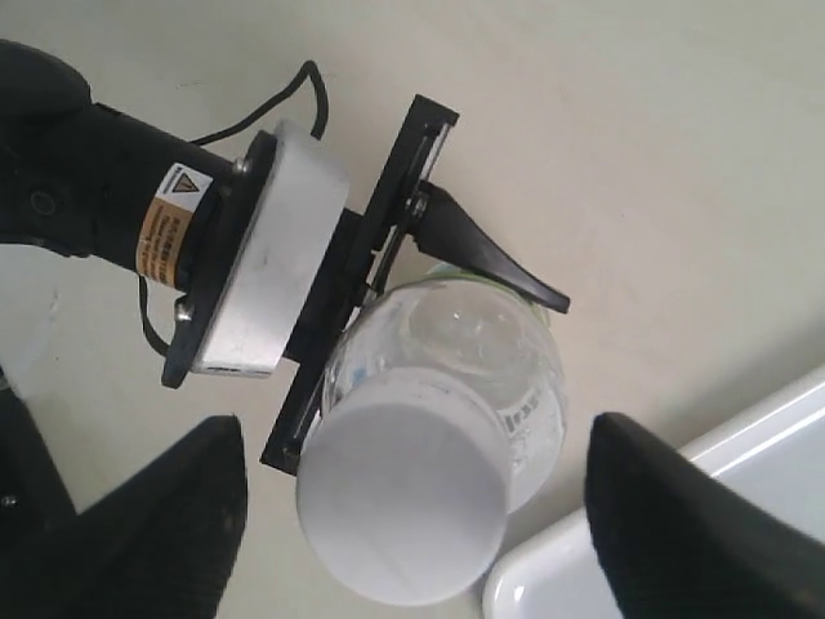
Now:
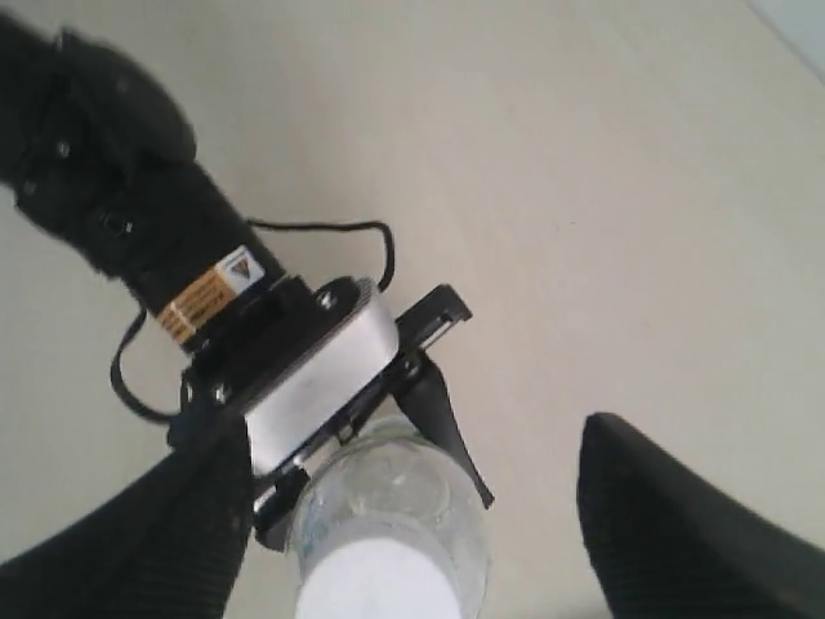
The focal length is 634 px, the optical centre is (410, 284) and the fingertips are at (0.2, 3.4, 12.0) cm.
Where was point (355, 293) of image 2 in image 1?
[273, 144]
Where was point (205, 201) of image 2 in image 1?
[116, 135]
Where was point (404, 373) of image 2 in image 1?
[409, 211]
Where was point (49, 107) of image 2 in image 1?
out of view
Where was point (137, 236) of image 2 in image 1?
[70, 203]
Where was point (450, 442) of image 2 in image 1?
[489, 262]
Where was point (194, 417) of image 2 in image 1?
[176, 346]
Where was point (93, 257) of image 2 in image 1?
[53, 245]
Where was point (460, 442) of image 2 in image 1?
[503, 256]
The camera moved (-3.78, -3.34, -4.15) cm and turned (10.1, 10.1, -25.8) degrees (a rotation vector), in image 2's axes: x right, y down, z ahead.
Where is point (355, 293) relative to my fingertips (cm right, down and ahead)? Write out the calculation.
Match in image 1: (273, 144)
Lens distortion: small
With the camera's turn undone = (273, 144) rotated by (-10.1, -10.1, 25.8) degrees = (213, 180)
Shift in x = 213 - 355 = -142 px
Pixels from centre = 213 - 410 = -197 px
Depth = (focal length × move right - pixels from centre × move ahead) / shift = (634 × (-3.78) - (-197) × (-4.15)) / (-142) = (-2396.52 - 817.55) / (-142) = -3214.07 / (-142) = 22.6 cm
Right of the camera = (x - centre x) × depth / focal length = (355 - 410) × 22.6 / 634 = -2.0 cm
Down from the camera = (y - centre y) × depth / focal length = (293 - 284) × 22.6 / 634 = 0.3 cm
Offset = (right, down, depth) - fingertips = (-2.0, 0.3, 22.6) - (0.2, 3.4, 12.0) = (-2.2, -3.1, 10.6) cm
Would the fingertips close on that exact spot? no
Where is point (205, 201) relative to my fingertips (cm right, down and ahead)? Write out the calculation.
Match in image 1: (116, 135)
Lens distortion: small
With the camera's turn undone = (116, 135) rotated by (-10.1, -10.1, 25.8) degrees = (66, 95)
Shift in x = 66 - 205 = -139 px
Pixels from centre = 66 - 410 = -344 px
Depth = (focal length × move right - pixels from centre × move ahead) / shift = (634 × (-3.78) - (-344) × (-4.15)) / (-139) = (-2396.52 - 1427.6) / (-139) = -3824.12 / (-139) = 27.5 cm
Right of the camera = (x - centre x) × depth / focal length = (205 - 410) × 27.5 / 634 = -8.9 cm
Down from the camera = (y - centre y) × depth / focal length = (201 - 284) × 27.5 / 634 = -3.6 cm
Offset = (right, down, depth) - fingertips = (-8.9, -3.6, 27.5) - (0.2, 3.4, 12.0) = (-9.1, -7.0, 15.5) cm
Would the fingertips close on that exact spot? no
